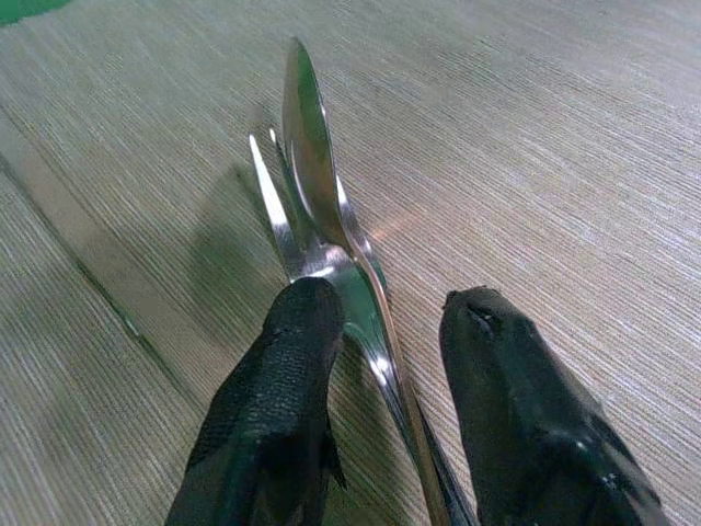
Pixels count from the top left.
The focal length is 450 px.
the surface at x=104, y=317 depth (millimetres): 130
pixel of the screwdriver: not in frame
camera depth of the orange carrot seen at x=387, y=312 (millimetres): orange carrot not visible
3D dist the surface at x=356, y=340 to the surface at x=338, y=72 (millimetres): 115
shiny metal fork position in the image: x=268, y=202
